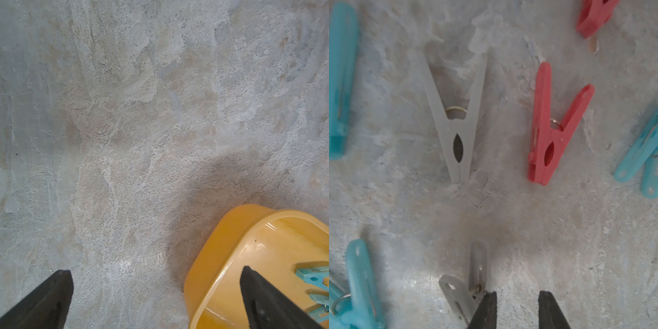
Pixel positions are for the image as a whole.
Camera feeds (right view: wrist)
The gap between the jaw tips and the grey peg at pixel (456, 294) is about 3.9 cm.
